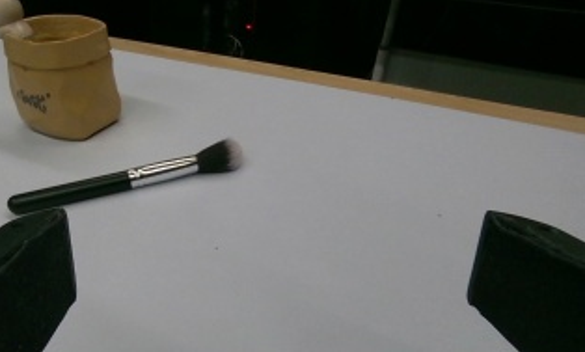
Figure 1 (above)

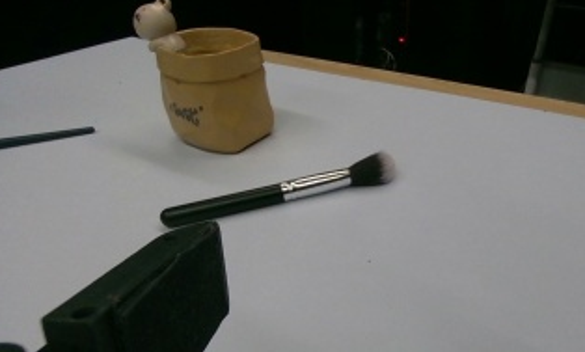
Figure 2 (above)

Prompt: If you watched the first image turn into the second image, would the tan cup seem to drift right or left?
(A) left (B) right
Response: B

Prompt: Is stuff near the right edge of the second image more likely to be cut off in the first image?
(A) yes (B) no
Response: B

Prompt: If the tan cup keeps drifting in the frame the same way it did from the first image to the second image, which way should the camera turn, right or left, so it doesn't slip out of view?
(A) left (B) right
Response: B

